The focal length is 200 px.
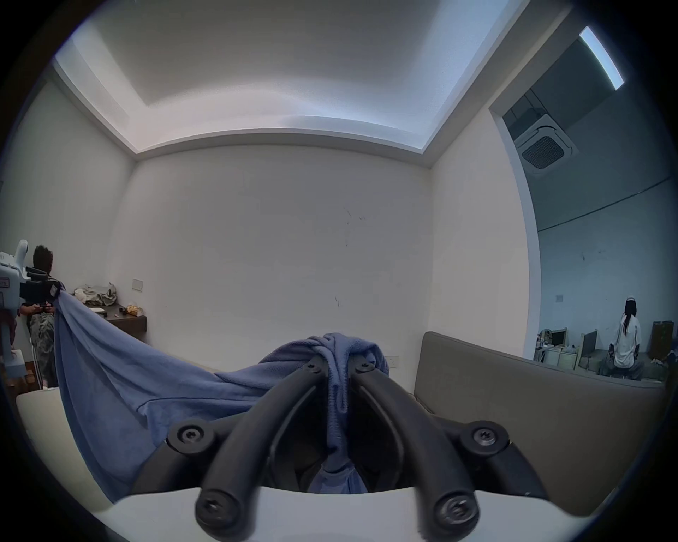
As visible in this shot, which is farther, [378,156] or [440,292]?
[378,156]

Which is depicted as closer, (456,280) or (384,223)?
(456,280)

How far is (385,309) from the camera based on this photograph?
1342mm

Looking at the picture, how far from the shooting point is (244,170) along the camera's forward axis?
1.391 m

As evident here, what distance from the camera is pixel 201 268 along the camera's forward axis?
1.273 m

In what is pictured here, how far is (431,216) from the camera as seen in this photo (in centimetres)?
145.8

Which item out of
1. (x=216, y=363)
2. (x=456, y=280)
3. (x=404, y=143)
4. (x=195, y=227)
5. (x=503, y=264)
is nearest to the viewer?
(x=503, y=264)

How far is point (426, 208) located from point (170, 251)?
212.8 cm

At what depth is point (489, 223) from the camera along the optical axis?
0.841m

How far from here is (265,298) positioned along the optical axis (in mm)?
1291

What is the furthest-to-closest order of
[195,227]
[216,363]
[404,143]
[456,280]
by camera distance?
[404,143] > [195,227] > [216,363] > [456,280]

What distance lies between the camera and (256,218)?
1.351 m

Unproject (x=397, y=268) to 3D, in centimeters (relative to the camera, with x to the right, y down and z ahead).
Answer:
(41.4, -1.8, 138.5)

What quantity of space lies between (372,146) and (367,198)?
45.6 cm

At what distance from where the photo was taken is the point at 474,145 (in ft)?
2.983

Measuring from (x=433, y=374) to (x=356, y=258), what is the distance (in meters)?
0.929

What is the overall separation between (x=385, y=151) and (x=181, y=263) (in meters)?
1.869

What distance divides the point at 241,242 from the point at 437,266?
4.688 ft

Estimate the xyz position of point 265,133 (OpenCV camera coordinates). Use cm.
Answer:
(-59.2, -111.4, 129.7)

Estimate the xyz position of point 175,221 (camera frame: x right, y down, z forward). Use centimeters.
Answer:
(-138.1, -42.2, 129.1)

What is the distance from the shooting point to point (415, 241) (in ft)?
4.659

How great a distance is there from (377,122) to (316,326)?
5.860ft
